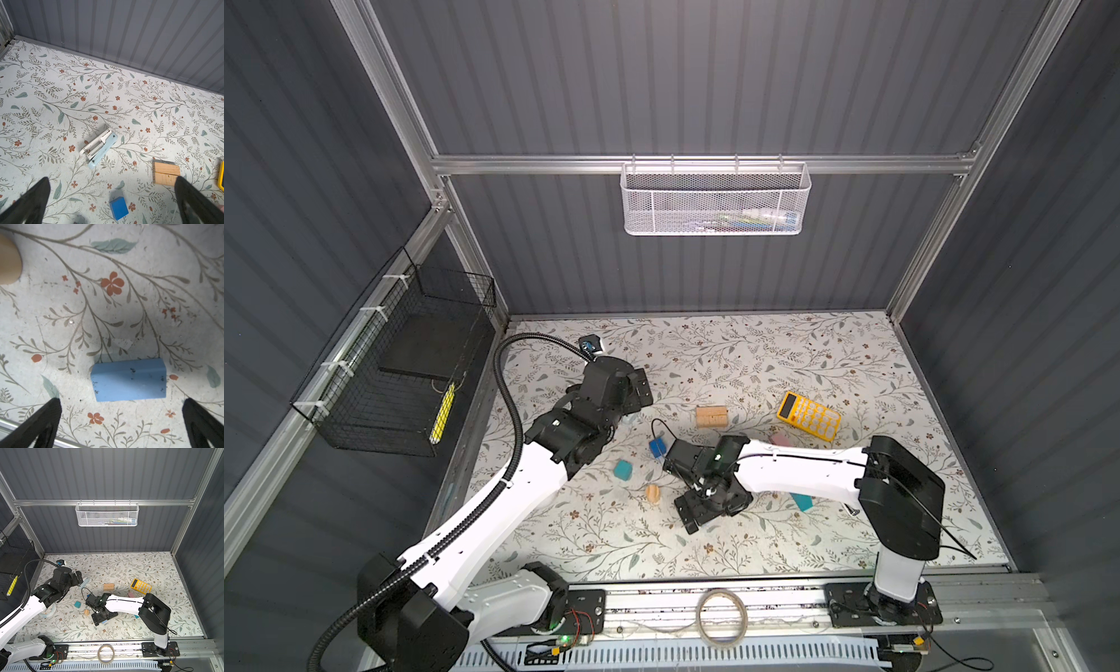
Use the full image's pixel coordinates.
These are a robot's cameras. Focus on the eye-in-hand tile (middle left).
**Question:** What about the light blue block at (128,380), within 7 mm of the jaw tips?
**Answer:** no

